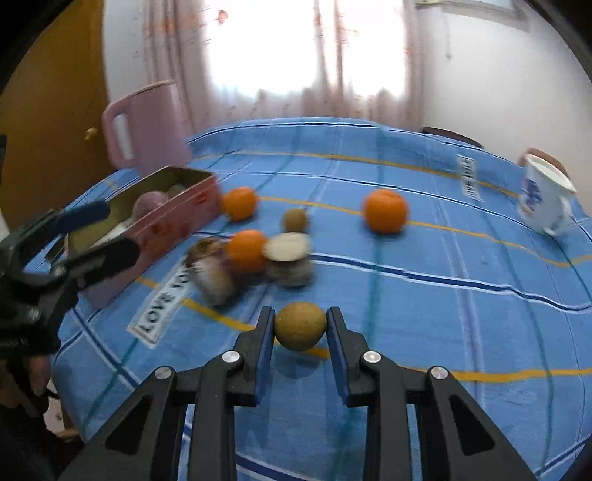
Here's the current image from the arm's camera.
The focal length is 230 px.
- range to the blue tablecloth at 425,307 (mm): 140
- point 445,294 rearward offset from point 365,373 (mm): 73
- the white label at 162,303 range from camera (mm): 158
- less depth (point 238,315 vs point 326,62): point 238,315
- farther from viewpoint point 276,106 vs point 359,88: point 359,88
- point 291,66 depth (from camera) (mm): 986
